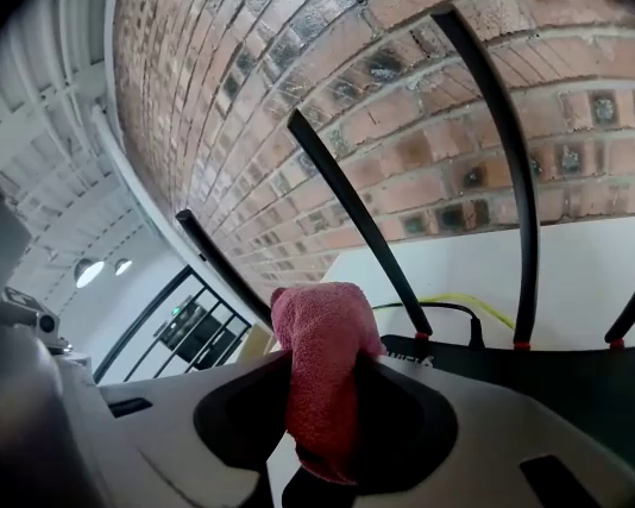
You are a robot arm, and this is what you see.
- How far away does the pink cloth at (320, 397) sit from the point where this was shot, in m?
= 0.068
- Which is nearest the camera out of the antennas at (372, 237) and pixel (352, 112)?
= antennas at (372, 237)
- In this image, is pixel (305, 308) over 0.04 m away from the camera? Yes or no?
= Yes
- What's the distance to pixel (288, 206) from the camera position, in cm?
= 45.8
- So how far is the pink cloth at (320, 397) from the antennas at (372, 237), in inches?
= 3.7
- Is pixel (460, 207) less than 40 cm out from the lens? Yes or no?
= Yes
